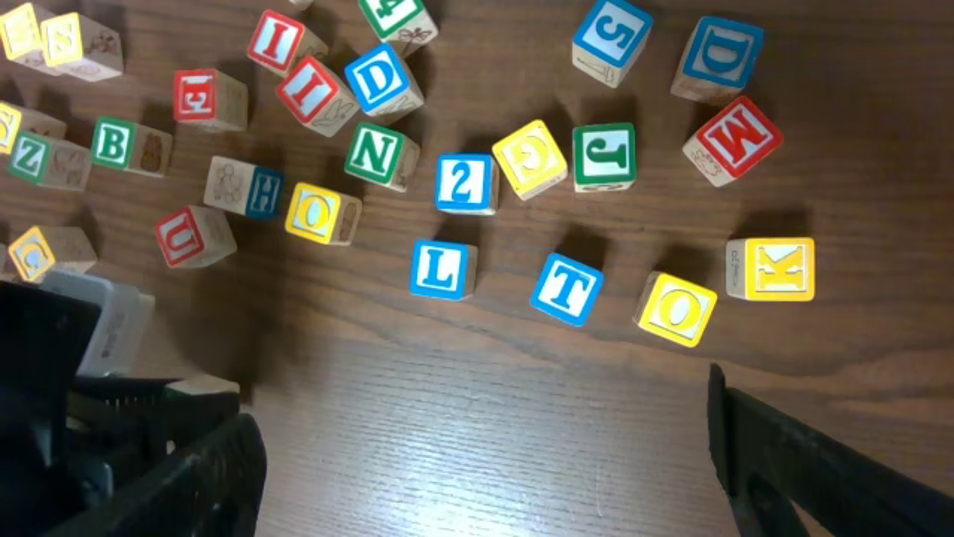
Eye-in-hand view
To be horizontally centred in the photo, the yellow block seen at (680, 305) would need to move left.
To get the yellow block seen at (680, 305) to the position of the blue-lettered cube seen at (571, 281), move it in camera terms 2.0 in left, 0.5 in up and 0.4 in forward.
